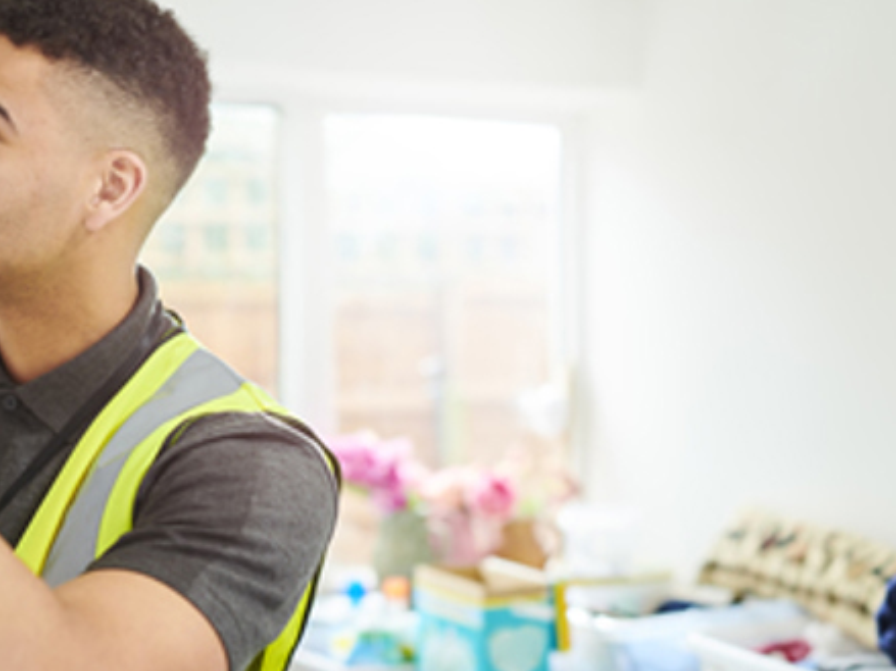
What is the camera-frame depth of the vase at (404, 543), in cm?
271.5
